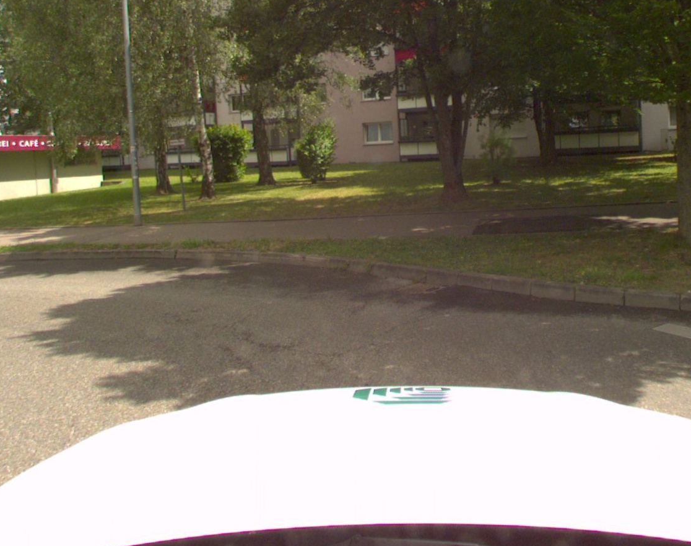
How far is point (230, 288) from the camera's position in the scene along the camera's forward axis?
804 cm

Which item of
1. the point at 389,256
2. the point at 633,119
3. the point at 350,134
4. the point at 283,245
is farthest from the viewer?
the point at 350,134

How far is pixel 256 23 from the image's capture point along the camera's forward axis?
1208cm

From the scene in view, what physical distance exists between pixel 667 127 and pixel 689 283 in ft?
88.3

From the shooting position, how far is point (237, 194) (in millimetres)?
21990

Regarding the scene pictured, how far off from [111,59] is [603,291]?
14523 mm

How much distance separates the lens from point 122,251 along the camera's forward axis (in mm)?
11885

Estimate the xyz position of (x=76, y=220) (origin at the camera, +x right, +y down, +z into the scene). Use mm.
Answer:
(-7517, -1557, 17622)

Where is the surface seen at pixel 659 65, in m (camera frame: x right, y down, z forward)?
(3.55, -2.28, 6.22)

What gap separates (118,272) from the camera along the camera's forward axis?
10.2m

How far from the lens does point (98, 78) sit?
1639 centimetres

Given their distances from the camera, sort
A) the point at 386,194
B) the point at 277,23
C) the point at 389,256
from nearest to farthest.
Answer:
the point at 389,256
the point at 277,23
the point at 386,194

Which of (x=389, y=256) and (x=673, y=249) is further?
(x=389, y=256)

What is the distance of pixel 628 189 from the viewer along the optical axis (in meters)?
14.4

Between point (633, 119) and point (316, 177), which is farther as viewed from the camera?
point (633, 119)

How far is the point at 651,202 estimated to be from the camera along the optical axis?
11380 mm

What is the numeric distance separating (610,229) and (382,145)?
29070 millimetres

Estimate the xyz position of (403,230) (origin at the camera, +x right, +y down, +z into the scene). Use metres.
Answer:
(1.08, -0.78, 10.93)

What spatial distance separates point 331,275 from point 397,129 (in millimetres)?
29662

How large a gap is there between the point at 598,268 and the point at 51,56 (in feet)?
53.6

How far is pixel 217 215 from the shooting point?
16.0 meters

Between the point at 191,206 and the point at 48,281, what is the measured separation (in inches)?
373

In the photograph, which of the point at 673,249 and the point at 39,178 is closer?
the point at 673,249
